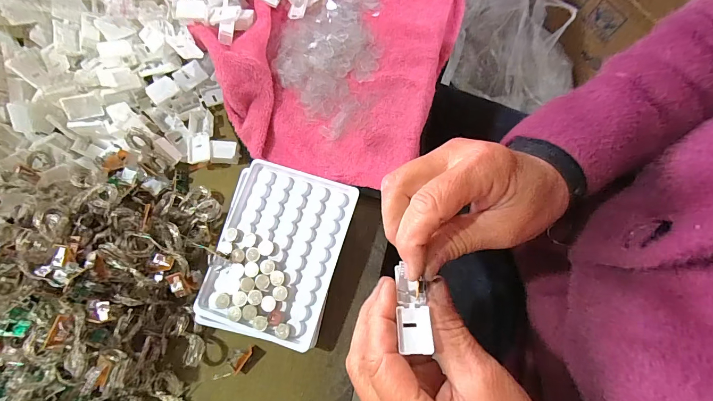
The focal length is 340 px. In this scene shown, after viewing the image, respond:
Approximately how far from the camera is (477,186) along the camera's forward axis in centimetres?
19.6

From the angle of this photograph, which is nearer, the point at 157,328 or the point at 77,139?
the point at 157,328

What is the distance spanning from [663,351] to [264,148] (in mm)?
308

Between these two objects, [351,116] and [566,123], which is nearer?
[566,123]

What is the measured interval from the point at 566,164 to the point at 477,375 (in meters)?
0.146

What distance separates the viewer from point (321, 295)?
268 mm

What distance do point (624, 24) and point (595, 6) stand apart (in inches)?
3.71

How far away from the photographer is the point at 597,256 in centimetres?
24.0

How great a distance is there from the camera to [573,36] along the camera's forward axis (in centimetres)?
102.9

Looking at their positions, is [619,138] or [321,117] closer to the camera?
[619,138]

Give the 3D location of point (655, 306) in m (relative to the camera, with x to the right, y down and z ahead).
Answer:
(0.178, 0.063, 0.205)

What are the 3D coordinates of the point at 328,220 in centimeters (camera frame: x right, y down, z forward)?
(-2.2, 1.6, 27.7)

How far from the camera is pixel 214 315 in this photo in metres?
0.262

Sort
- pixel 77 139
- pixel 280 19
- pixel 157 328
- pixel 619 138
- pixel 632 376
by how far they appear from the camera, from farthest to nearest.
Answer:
1. pixel 280 19
2. pixel 77 139
3. pixel 157 328
4. pixel 619 138
5. pixel 632 376

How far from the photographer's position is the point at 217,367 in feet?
0.895

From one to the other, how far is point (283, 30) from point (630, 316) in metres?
0.365

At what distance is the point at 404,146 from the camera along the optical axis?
0.314 meters

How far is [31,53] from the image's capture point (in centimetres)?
30.3

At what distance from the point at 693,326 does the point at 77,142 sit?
0.457m

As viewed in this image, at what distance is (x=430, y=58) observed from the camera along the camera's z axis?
1.117ft

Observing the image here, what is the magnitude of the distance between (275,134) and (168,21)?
137mm

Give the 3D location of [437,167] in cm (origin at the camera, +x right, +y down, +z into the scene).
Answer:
(5.0, -2.0, 21.5)

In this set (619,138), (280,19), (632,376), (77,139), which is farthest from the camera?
(280,19)
